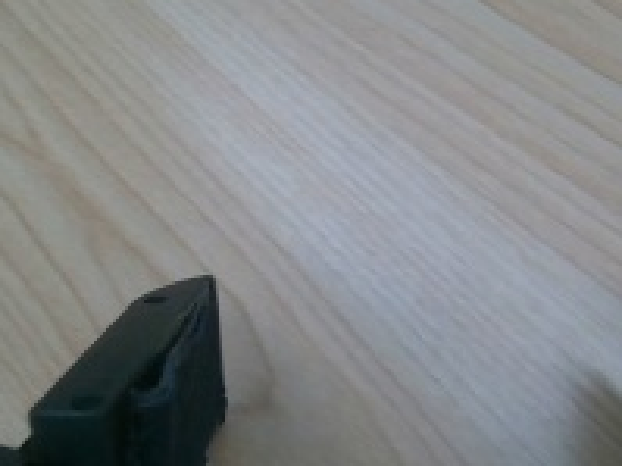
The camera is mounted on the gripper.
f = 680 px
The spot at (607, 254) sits 11.9 cm from the camera.
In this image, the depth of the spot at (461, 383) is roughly 10.8 cm.
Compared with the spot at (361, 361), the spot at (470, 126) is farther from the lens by 2.5 cm.
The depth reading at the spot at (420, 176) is 12.9 cm.
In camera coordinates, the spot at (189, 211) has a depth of 12.7 cm.
